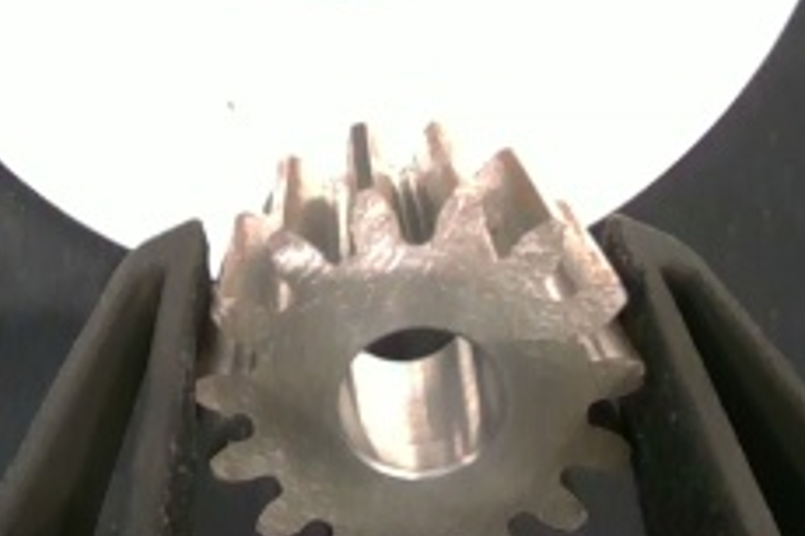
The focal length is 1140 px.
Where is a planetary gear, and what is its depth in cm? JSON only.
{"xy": [425, 397], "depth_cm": 11.6}
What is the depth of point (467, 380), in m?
0.113
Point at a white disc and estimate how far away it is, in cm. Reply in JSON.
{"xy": [145, 64], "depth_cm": 15.9}
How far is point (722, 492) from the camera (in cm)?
8.5
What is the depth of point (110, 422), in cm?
9.5
